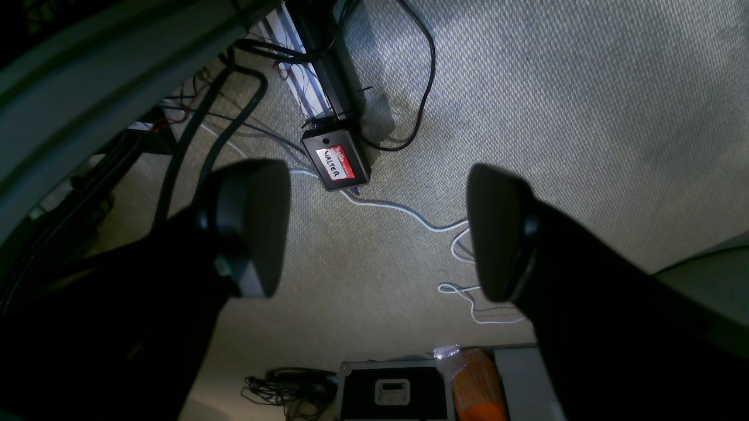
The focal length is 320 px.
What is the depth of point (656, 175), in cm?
69.5
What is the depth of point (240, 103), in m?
0.64
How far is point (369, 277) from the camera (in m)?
1.04
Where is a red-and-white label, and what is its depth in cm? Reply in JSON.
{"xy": [331, 155], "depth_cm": 60.2}
